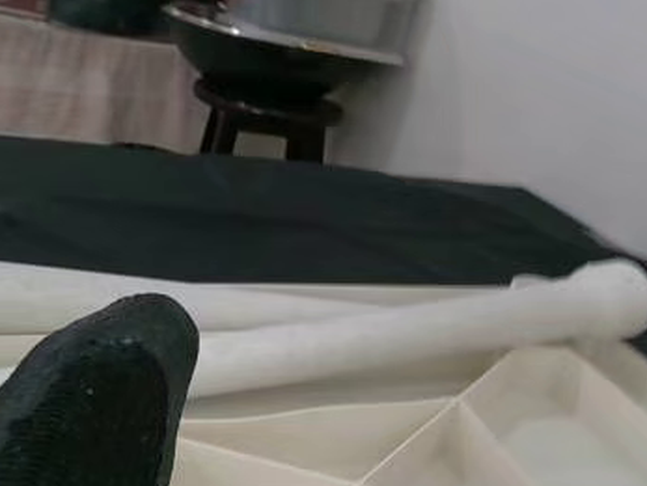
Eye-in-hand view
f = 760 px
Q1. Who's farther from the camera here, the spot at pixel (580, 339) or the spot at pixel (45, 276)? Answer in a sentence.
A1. That's the spot at pixel (580, 339).

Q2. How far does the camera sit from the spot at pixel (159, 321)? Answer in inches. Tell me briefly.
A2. Somewhere near 3.6 inches.

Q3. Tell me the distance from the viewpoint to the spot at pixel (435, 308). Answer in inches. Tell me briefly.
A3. Looks like 16.4 inches.

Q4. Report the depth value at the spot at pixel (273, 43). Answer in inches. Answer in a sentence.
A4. I'd say 43.5 inches.

